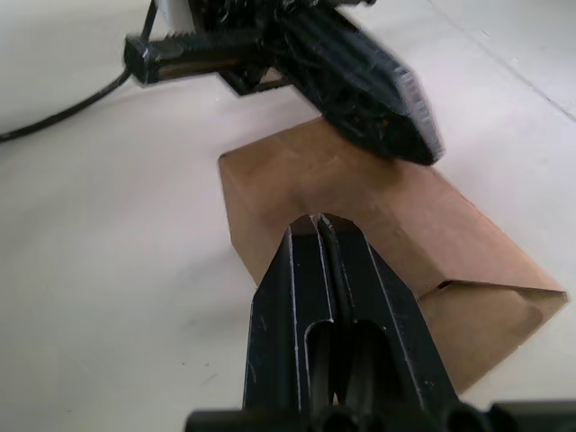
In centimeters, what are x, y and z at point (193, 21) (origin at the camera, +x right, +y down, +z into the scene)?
(-3.9, -7.8, 13.8)

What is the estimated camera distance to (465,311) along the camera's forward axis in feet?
0.305

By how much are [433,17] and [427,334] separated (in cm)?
34.4

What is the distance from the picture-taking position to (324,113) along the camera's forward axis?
0.423ft

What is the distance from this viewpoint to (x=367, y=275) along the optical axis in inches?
2.72

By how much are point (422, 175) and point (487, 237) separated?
29mm

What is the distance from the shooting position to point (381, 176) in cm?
12.0

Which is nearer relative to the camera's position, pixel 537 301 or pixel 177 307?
pixel 537 301

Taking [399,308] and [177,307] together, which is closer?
[399,308]

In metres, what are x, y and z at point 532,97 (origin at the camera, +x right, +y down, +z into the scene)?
(0.186, -0.092, 0.266)

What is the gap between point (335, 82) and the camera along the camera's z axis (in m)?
0.122

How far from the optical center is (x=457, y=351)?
0.088m

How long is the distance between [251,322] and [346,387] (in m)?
0.021

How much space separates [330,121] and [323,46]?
26mm

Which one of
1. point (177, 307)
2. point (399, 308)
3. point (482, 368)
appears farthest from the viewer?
point (177, 307)

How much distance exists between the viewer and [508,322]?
3.76 inches

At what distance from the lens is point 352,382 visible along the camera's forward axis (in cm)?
6.3

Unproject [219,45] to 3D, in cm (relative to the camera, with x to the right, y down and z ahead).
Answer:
(-2.5, -6.0, 12.1)

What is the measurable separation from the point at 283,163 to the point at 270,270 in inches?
2.31

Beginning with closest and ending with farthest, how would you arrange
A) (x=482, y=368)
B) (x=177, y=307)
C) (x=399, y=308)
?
(x=399, y=308)
(x=482, y=368)
(x=177, y=307)

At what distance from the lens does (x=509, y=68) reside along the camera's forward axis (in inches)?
11.18

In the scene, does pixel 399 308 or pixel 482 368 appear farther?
pixel 482 368

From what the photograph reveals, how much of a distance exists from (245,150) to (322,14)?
0.182ft
